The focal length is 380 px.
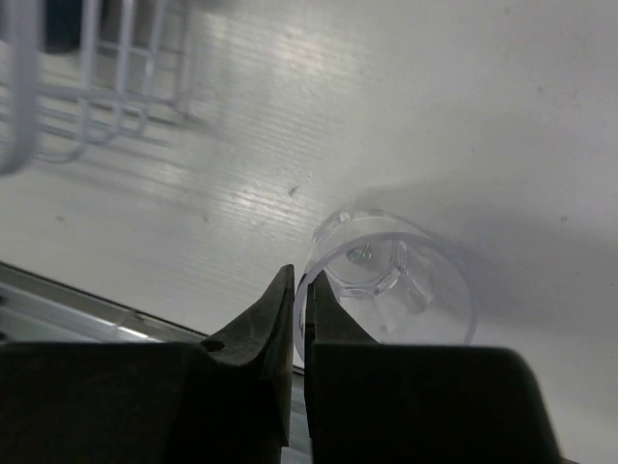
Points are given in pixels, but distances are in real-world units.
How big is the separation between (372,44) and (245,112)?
0.078 meters

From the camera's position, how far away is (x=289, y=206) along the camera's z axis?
224 mm

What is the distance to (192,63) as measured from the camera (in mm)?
215

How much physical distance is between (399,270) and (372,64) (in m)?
0.115

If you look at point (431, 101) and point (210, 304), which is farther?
point (210, 304)

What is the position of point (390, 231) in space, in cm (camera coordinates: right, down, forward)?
(4.0, 0.1, 20.6)

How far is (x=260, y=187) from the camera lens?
8.83 inches

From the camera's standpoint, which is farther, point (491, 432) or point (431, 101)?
point (431, 101)

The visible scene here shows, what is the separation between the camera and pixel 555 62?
184mm

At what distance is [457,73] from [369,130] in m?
0.052

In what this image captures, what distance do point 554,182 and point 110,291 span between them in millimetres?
282

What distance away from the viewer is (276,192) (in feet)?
0.732

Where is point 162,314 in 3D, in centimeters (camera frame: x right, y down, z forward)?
(-10.4, 5.7, 25.6)

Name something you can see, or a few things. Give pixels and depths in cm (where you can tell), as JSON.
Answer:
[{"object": "table", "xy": [483, 116], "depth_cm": 19.5}, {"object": "clear tumbler", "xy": [407, 289]}]

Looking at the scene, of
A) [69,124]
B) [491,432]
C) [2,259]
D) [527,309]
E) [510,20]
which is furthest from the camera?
[2,259]

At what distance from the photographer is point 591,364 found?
21.3 centimetres

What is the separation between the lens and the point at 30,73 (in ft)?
0.378

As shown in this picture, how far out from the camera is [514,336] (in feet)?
0.713
